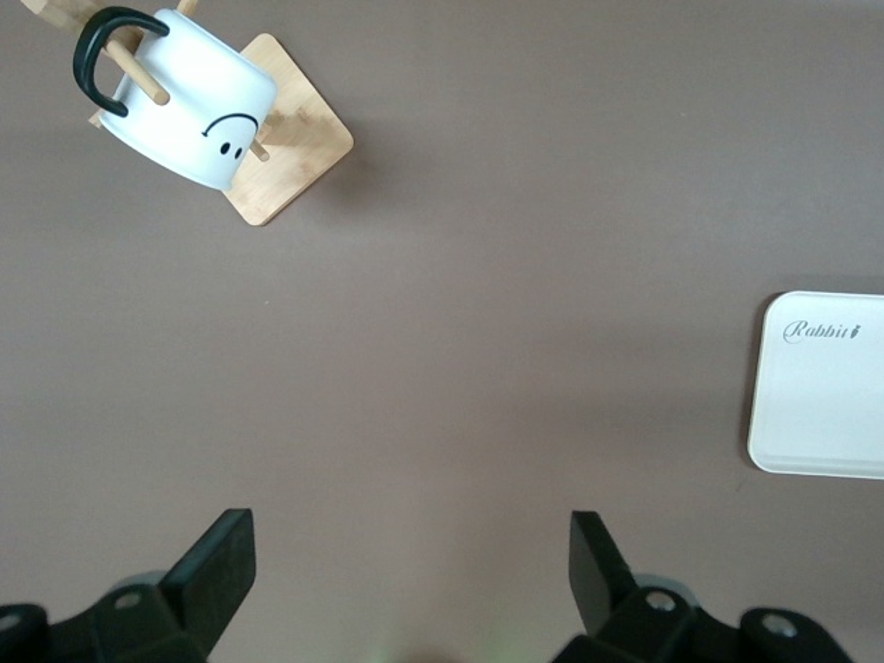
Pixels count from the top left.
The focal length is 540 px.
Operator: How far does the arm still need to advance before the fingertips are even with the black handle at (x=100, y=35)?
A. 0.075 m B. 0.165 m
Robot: B.
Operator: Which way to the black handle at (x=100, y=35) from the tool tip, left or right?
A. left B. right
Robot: A.
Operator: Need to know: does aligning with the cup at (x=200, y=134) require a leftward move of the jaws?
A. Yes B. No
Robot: A.
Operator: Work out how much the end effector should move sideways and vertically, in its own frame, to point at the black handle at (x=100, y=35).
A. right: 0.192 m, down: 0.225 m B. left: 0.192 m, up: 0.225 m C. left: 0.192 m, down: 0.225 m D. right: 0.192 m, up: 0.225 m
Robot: B.
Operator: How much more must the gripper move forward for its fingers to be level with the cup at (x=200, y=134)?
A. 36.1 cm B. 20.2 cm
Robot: B.
